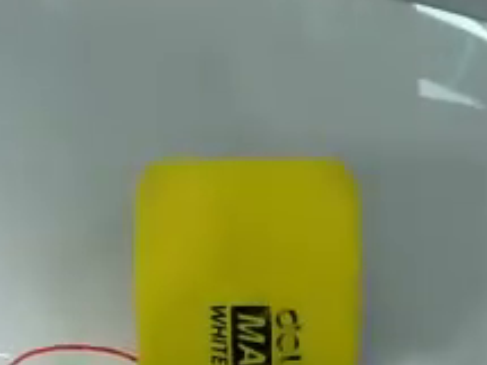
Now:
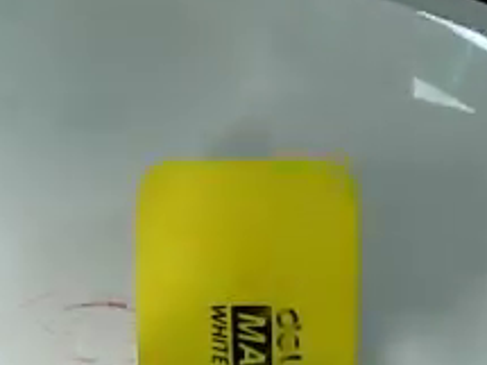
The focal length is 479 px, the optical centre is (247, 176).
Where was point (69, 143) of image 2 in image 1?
[62, 170]
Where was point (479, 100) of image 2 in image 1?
[483, 91]
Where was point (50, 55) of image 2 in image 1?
[38, 83]
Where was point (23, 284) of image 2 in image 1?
[28, 314]
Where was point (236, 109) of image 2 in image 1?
[229, 121]
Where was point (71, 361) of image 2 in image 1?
out of view
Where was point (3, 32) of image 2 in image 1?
out of view
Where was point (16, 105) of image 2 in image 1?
[8, 135]
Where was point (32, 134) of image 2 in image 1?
[25, 164]
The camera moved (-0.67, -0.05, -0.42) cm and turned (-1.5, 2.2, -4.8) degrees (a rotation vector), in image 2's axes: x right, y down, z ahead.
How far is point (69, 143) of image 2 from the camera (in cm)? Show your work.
Same point in image 1: (62, 170)
Lens distortion: too large to triangulate
Estimated depth: about 14.6 cm
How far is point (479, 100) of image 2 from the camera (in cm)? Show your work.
Same point in image 1: (483, 91)
Lens distortion: too large to triangulate
Estimated depth: about 17.7 cm
